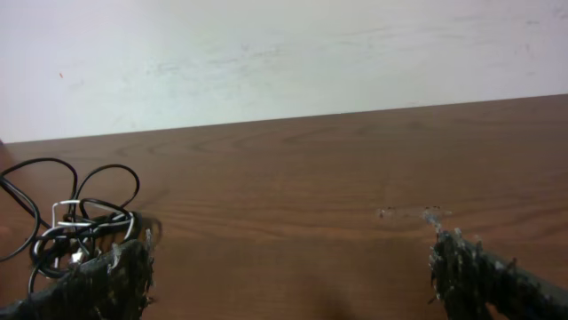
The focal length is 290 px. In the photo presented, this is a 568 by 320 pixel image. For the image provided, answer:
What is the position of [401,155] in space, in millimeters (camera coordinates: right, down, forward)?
(182, -6, 435)

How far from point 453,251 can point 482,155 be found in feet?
1.30

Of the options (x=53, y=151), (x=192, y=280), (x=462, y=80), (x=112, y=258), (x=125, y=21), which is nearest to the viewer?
(x=112, y=258)

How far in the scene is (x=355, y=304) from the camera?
0.25m

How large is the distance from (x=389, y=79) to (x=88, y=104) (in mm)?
721

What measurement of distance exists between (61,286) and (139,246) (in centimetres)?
2.7

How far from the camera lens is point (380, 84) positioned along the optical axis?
0.56 m

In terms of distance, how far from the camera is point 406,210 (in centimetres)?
33.7

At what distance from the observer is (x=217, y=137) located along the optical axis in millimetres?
602

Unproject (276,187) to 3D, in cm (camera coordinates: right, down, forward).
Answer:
(-0.7, 4.1, 41.9)

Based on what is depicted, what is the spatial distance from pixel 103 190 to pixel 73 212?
77mm

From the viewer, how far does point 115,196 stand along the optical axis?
1.547 ft

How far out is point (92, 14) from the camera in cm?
60.4

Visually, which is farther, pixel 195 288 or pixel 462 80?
pixel 462 80

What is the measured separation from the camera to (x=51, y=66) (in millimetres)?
690

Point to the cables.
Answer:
(66, 221)

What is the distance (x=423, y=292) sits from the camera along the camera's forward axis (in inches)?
9.86

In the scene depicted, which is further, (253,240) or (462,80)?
(462,80)
